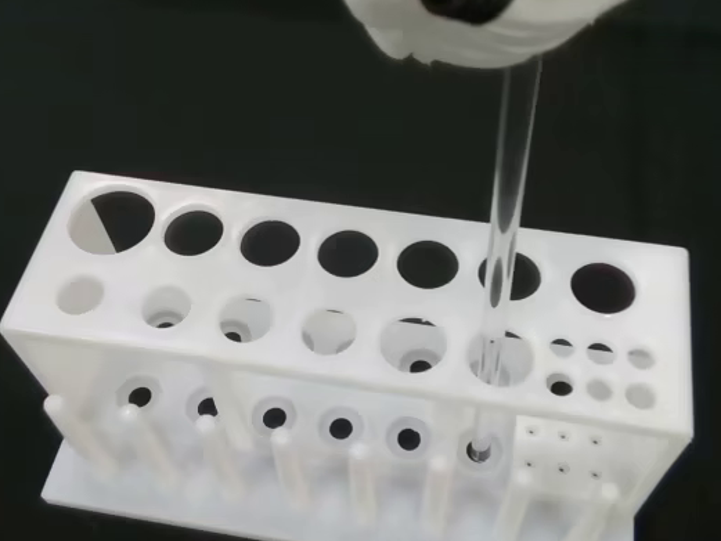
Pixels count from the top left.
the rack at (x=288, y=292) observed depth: 29 cm
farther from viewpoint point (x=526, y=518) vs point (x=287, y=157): Point (x=287, y=157)
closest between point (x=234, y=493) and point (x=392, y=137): Point (x=234, y=493)
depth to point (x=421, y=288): 29 cm
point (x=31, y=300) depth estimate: 29 cm
